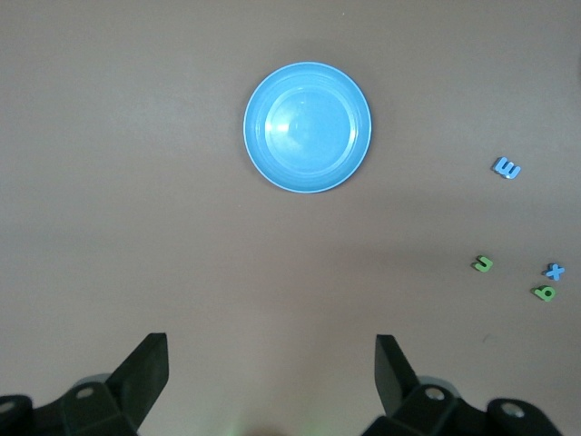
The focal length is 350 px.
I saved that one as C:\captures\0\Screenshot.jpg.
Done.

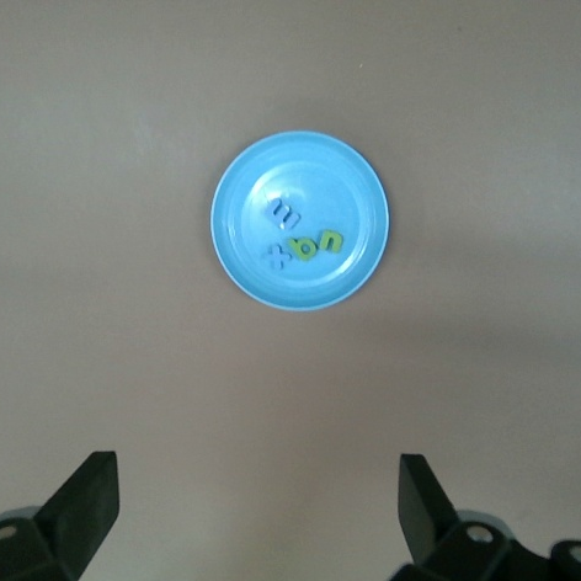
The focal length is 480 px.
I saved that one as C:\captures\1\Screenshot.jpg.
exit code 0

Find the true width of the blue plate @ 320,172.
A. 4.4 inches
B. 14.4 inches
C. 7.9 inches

C

